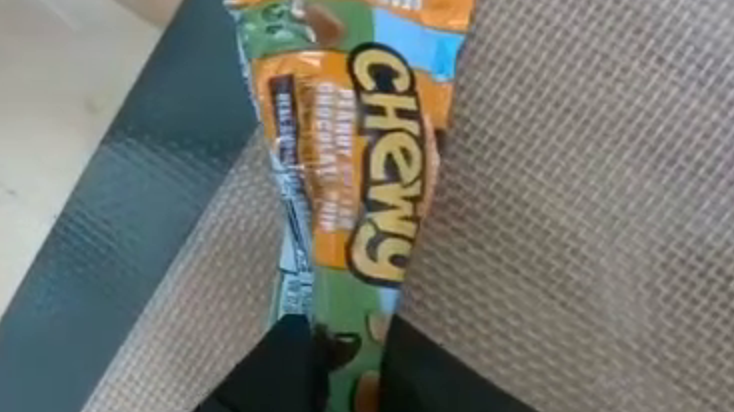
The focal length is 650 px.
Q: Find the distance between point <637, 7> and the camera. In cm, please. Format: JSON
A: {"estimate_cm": 10.9}
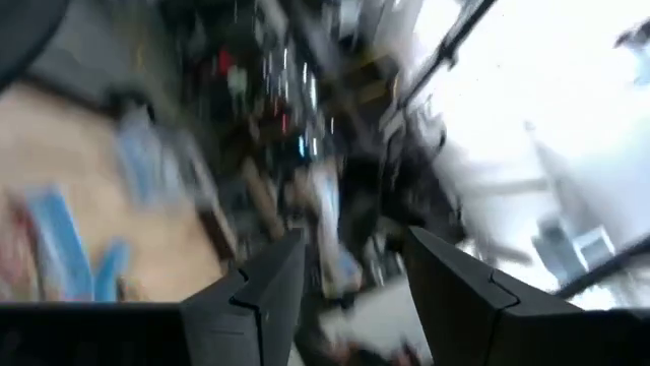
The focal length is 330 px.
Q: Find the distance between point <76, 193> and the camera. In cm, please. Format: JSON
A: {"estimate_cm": 40.4}
